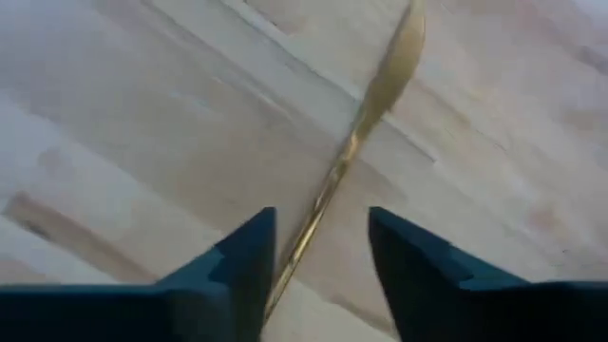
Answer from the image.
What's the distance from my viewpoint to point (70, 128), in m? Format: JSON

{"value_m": 0.14}

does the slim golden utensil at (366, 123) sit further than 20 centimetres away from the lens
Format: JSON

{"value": false}

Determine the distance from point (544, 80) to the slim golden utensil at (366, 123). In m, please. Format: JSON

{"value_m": 0.09}

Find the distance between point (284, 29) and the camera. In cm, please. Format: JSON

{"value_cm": 14}

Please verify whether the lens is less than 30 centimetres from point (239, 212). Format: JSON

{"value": true}

